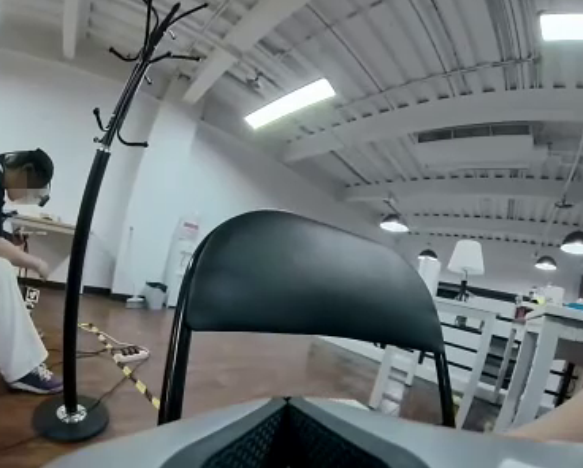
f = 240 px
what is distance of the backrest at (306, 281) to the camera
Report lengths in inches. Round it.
12
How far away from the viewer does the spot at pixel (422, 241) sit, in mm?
4867
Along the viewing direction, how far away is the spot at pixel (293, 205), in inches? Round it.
168
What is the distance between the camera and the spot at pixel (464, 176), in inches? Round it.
143
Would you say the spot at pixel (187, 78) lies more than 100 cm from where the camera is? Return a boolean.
true
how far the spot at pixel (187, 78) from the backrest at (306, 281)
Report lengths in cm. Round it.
362
